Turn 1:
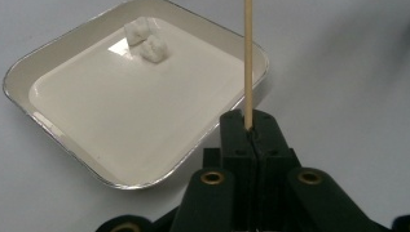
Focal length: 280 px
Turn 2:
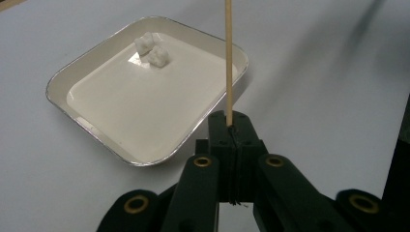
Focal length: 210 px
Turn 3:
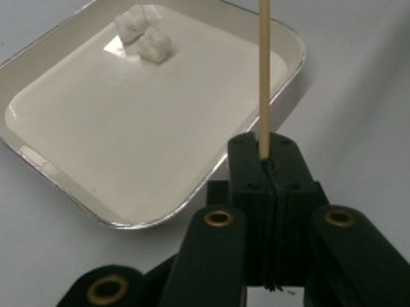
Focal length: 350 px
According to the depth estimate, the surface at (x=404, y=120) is 0.182 metres from the camera.
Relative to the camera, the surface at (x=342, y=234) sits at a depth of 0.066 metres.
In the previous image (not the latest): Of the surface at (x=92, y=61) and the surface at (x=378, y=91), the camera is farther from the surface at (x=92, y=61).
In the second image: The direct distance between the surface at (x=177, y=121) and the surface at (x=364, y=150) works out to 0.150 metres.
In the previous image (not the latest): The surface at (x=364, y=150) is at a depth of 0.161 metres.
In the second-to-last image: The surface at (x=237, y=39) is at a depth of 0.246 metres.
